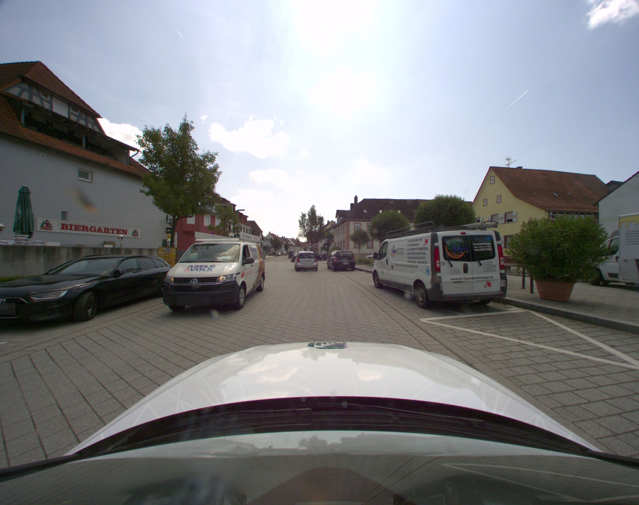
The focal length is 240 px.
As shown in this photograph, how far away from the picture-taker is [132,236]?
63.0 feet

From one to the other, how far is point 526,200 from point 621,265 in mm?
22586

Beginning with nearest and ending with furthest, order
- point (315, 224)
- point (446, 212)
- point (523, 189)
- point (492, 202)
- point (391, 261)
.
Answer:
point (391, 261) < point (446, 212) < point (523, 189) < point (492, 202) < point (315, 224)

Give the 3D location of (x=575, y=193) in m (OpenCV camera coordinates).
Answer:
(31.65, -7.15, 30.13)

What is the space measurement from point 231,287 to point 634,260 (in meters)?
13.5

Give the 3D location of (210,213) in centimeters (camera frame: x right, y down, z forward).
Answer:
(-531, -173, 1116)

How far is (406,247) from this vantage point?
691cm

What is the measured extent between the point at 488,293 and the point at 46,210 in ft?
73.8

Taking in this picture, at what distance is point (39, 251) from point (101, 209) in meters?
10.6

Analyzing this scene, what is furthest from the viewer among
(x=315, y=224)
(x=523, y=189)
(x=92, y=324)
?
(x=315, y=224)

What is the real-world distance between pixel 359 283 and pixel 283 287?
343cm

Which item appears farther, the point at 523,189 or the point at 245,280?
the point at 523,189

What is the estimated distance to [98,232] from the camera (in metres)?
16.9

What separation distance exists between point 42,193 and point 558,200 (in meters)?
46.0

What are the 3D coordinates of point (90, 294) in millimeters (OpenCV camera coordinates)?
(-5336, 984, 5457)

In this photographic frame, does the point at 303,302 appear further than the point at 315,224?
No

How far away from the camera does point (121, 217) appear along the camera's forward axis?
1842 centimetres

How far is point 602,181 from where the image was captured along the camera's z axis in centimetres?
3333

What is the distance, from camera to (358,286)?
10220 mm

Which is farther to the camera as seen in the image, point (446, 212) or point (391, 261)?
point (446, 212)

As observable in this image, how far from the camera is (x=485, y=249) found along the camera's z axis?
5.70 metres

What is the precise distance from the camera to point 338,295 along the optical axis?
8.49 meters

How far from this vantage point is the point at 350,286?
33.7 feet
